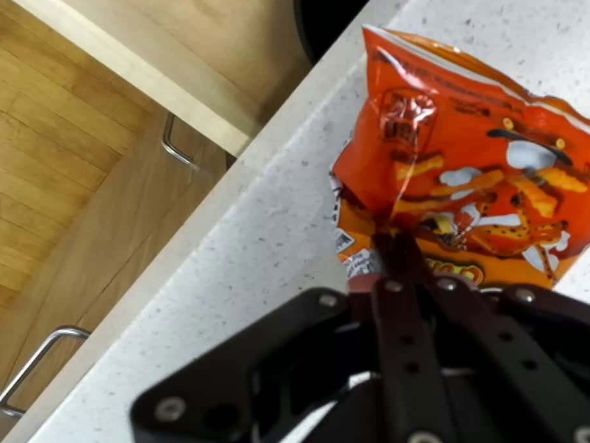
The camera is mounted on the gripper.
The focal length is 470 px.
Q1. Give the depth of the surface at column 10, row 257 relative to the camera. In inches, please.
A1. 44.7 inches.

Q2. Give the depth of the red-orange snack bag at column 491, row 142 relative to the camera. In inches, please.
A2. 5.5 inches.

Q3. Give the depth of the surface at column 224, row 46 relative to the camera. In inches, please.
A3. 11.6 inches.

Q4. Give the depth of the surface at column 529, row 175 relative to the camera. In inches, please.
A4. 5.7 inches.

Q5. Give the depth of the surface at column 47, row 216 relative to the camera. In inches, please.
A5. 42.8 inches.

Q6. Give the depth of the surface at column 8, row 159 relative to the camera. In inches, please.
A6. 40.0 inches.

